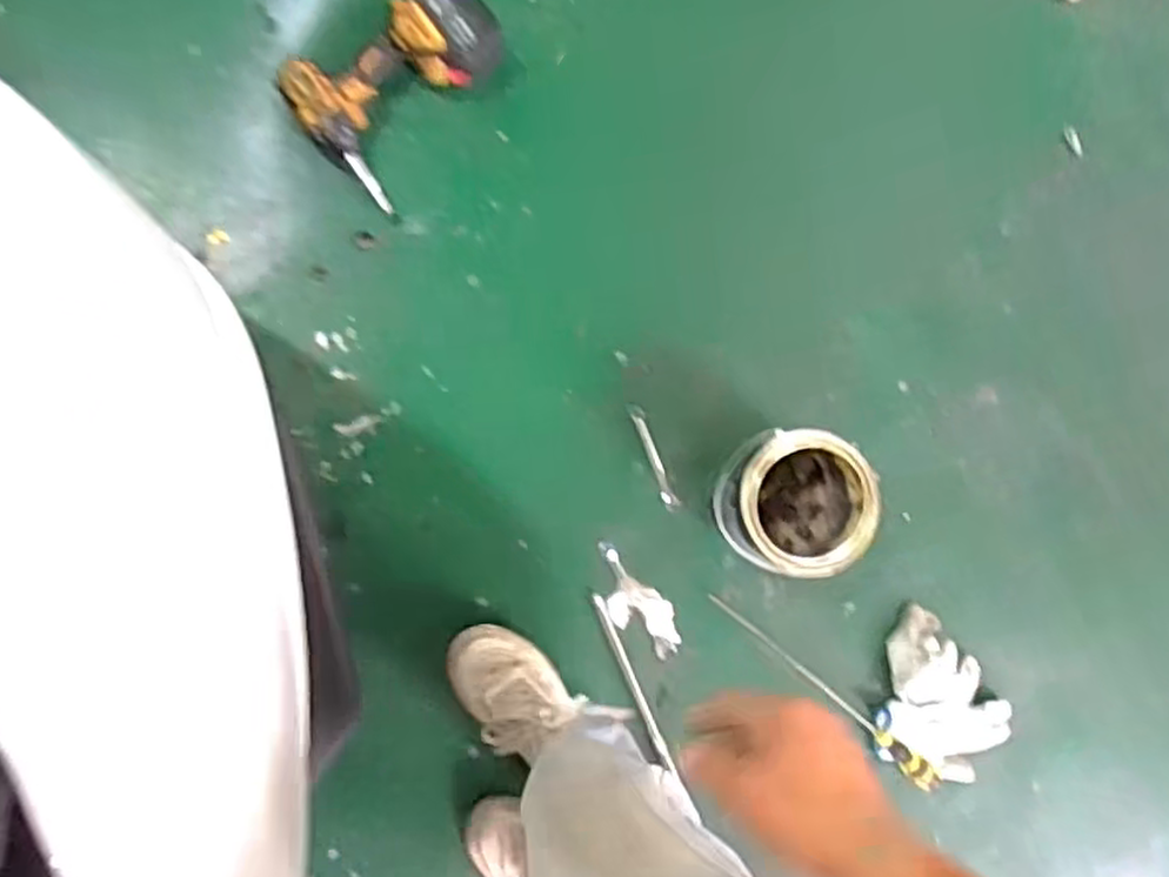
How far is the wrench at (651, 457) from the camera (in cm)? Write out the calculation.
Edge pixels: (632, 405), (674, 509)
Physical size across the line of sight ≈ 14.6 cm
Size in the image = √((674 - 632)² + (509 - 405)²) = 112 px
Focal length ≈ 880 px
Depth = focal length × physical size / size in the image = 880 × 14.6 / 112 = 114.7 cm
